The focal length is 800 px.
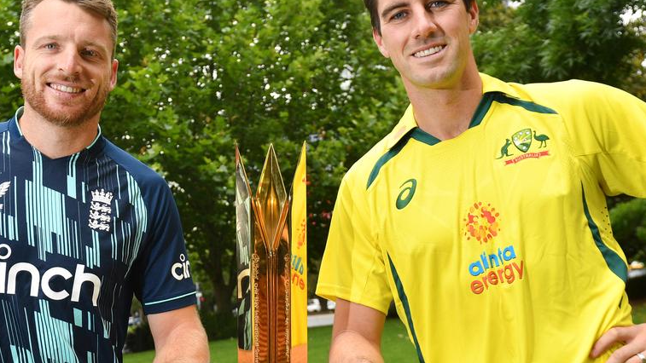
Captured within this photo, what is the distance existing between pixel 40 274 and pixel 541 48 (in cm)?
493

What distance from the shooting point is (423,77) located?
2.25 meters

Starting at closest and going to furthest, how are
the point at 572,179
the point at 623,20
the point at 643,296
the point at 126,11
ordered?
the point at 572,179, the point at 623,20, the point at 126,11, the point at 643,296

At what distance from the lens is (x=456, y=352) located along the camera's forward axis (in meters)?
2.19

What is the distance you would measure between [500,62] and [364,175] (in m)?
5.09

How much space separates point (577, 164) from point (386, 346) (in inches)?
600

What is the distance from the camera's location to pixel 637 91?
858 inches

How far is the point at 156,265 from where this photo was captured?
253cm

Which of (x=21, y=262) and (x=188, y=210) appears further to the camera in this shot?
(x=188, y=210)

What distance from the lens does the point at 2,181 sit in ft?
7.94

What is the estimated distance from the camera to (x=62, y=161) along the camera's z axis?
8.13ft

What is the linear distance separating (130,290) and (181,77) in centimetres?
1092

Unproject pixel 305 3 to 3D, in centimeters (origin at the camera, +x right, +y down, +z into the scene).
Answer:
(-31, -322, 1459)

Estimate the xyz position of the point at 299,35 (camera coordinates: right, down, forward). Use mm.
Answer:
(-420, -2636, 14485)

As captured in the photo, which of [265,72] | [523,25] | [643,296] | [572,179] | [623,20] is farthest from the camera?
[643,296]

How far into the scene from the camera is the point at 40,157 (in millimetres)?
2468

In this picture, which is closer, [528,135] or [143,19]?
[528,135]

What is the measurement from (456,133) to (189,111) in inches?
462

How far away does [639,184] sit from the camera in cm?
222

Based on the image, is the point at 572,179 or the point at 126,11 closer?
the point at 572,179

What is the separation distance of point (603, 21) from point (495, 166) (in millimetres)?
3853

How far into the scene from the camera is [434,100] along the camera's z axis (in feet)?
7.68

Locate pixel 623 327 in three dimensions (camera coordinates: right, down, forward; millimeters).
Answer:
(775, 378, 2071)
